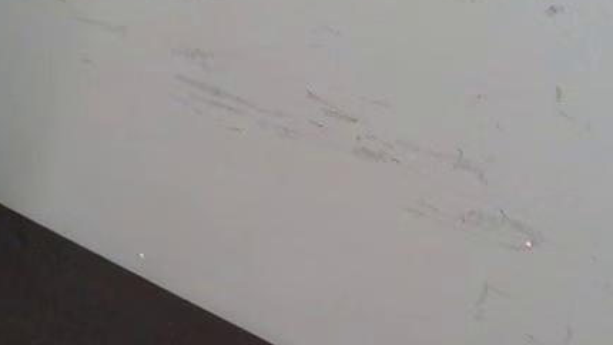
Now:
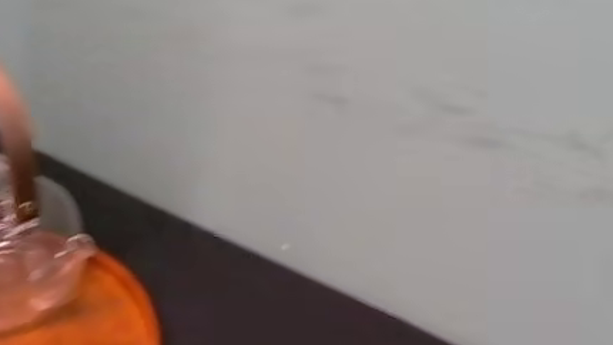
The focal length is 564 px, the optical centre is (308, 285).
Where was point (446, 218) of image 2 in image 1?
[325, 234]
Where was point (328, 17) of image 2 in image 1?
out of view
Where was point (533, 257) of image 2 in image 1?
[412, 281]
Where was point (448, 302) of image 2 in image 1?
[319, 326]
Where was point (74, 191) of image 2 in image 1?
out of view
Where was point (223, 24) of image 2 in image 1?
out of view
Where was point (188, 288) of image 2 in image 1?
[13, 291]
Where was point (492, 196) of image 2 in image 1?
[375, 212]
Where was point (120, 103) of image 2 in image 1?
out of view
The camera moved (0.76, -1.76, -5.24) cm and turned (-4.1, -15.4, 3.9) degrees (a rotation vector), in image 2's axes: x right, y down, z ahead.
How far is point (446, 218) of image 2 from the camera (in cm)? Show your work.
Same point in image 1: (325, 234)
Lens distortion: small
Without the rotation = (325, 234) rotated by (4.1, 15.4, -3.9) degrees = (477, 183)
Parallax in y = 183 - 218 = -35 px
Pixels from centre = 183 - 285 = -102 px
Depth = (focal length × move down - pixels from centre × move ahead) / parallax = (564 × (-1.76) - (-102) × (-5.24)) / (-35) = (-992.64 - 534.48) / (-35) = -1527.12 / (-35) = 43.6 cm
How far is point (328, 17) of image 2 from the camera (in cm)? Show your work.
Same point in image 1: out of view, so can't triangulate
Depth by eye ≈ 41.0 cm
